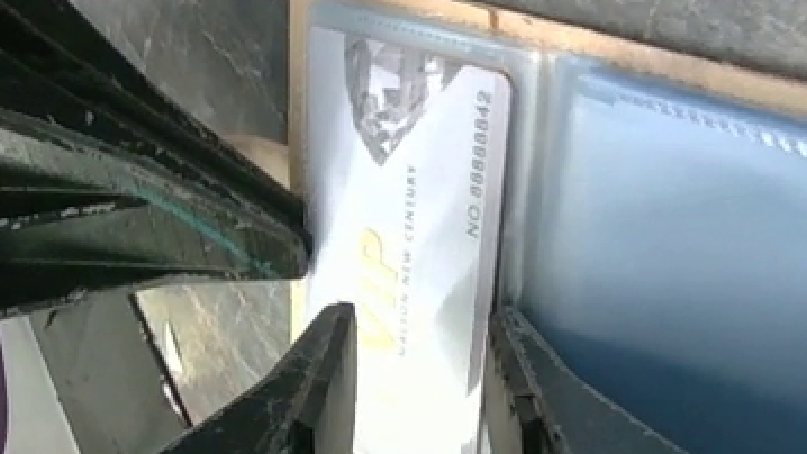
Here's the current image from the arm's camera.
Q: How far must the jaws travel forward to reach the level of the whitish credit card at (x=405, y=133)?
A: About 0.033 meters.
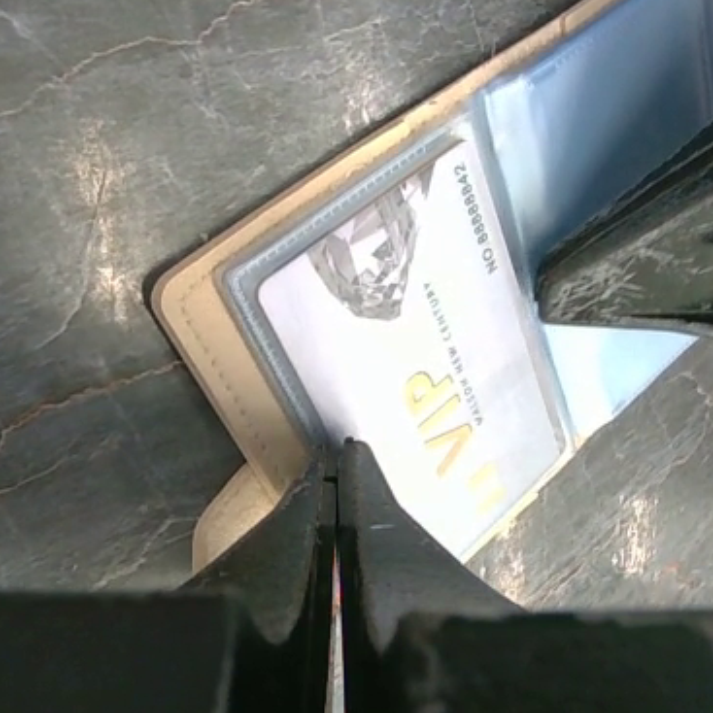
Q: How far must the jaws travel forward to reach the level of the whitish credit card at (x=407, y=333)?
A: About 0.024 meters.
